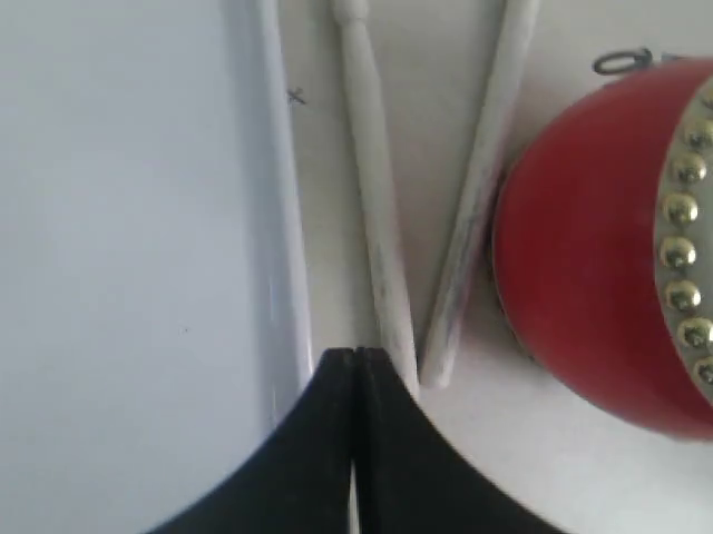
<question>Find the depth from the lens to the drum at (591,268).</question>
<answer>The drum at (591,268) sits about 18.2 cm away.</answer>
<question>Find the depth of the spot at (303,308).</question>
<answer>The spot at (303,308) sits about 21.4 cm away.</answer>
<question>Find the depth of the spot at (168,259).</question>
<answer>The spot at (168,259) sits about 20.3 cm away.</answer>
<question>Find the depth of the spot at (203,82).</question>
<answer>The spot at (203,82) sits about 20.9 cm away.</answer>
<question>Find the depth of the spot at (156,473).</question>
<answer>The spot at (156,473) sits about 19.9 cm away.</answer>
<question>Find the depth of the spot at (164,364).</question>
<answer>The spot at (164,364) sits about 20.1 cm away.</answer>
